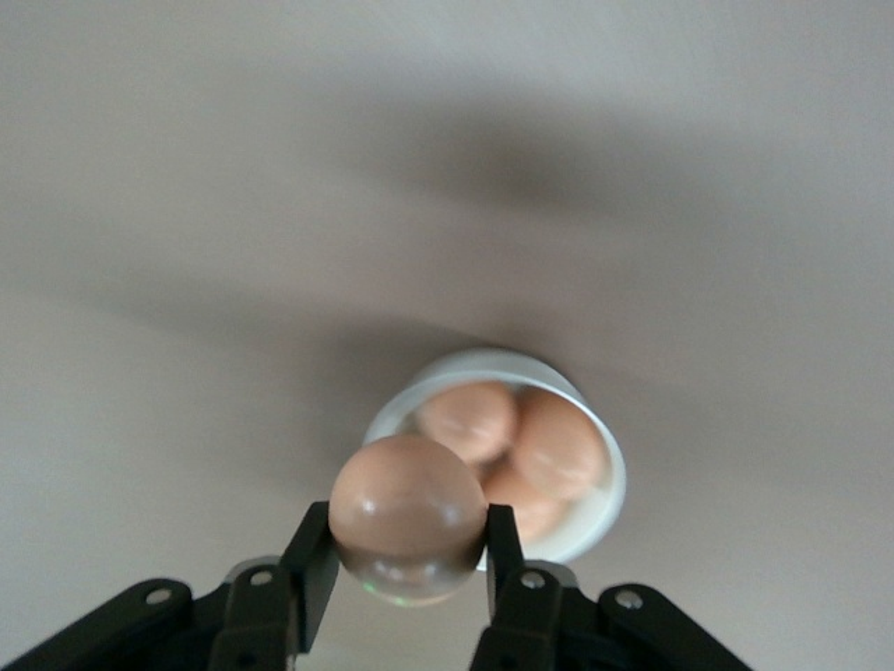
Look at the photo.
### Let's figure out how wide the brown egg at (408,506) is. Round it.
Approx. 0.04 m

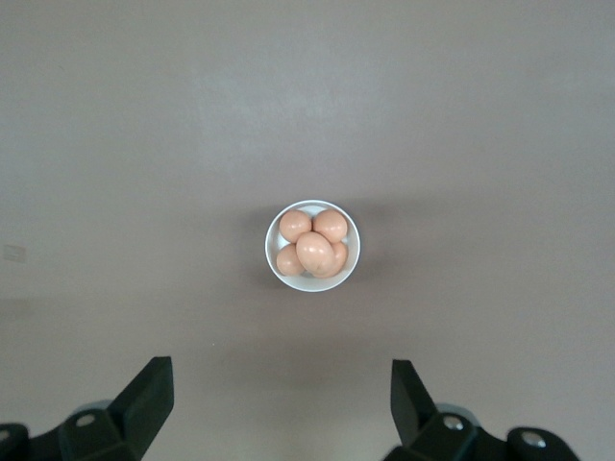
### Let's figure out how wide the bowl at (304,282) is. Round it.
Approx. 0.12 m

